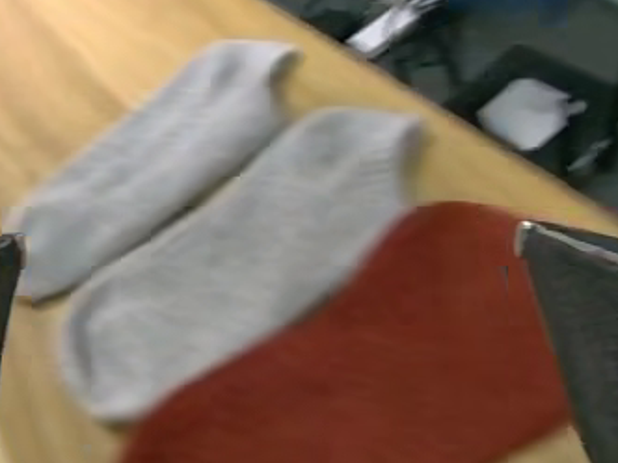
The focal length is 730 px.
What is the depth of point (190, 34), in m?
0.407
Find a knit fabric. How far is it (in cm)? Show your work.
Position in the image: (274, 242)
Opposite edges: (75, 392), (420, 126)
Apparent size = √((420 - 75)² + (392 - 126)²) = 436 px
True size ≈ 17.0 cm
Depth = focal length · true size / apparent size = 730 · 17.0 / 436 = 28.5 cm
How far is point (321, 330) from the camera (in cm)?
25.3
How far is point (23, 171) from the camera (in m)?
0.387
